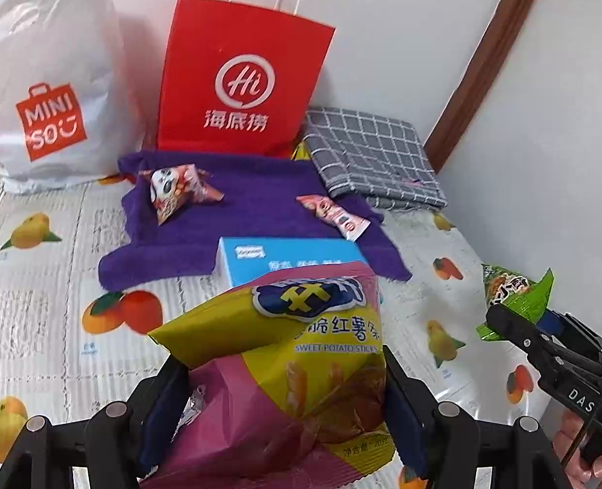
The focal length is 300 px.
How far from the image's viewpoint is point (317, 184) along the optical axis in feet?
1.635

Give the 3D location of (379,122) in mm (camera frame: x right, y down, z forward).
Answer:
(181, -280, 629)

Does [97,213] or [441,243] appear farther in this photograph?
[441,243]

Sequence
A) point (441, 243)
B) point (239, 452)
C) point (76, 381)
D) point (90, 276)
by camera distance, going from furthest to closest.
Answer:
1. point (441, 243)
2. point (90, 276)
3. point (76, 381)
4. point (239, 452)

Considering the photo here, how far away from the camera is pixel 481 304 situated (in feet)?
1.463

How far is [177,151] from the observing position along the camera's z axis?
40.8 centimetres

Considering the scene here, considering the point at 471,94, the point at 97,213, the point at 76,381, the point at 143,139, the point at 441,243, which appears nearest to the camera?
the point at 76,381

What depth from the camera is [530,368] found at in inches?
14.58

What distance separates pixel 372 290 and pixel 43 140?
41.1cm

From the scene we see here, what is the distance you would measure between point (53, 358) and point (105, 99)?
296 mm

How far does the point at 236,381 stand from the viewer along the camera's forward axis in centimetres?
7.9

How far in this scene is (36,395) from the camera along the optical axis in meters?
0.152

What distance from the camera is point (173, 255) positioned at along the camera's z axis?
0.278m

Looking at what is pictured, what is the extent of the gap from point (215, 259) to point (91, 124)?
0.797ft

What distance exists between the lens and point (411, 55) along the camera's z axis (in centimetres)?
54.2

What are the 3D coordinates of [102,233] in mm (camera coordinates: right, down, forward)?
(-232, -17, 297)

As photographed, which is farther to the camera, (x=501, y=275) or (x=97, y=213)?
(x=97, y=213)

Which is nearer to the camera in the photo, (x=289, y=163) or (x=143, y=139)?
(x=143, y=139)

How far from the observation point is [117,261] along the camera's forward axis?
0.250 meters

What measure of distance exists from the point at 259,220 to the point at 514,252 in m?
0.621

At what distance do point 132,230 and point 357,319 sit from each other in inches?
10.69

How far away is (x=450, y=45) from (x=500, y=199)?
0.399 m

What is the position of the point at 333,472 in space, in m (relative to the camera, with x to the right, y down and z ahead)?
(0.014, 0.082, 0.085)
